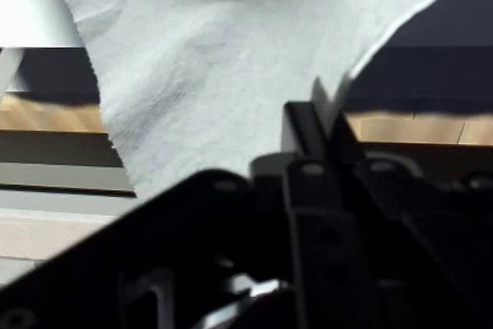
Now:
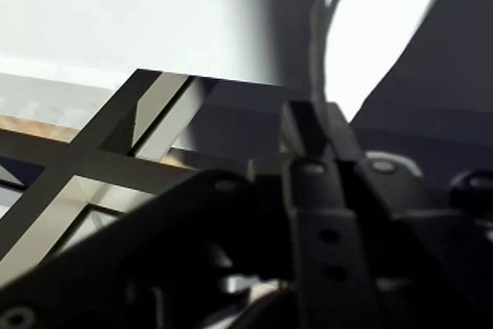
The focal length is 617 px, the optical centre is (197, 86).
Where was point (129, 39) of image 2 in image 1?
out of view
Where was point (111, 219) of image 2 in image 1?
out of view
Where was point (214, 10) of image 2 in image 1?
out of view
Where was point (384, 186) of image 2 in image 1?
on the gripper
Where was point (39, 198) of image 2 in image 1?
out of view
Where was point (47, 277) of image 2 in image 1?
on the gripper
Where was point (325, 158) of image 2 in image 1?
on the gripper
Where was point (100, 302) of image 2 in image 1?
on the gripper
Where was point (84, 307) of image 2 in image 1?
on the gripper
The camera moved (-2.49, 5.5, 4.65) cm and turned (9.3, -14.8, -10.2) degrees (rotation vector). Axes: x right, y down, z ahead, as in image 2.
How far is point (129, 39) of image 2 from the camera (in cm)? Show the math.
In image 1: out of view, so can't triangulate
Depth by eye ≈ 61.4 cm
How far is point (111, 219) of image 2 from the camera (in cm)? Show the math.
In image 1: out of view, so can't triangulate
Depth by eye ≈ 73.0 cm
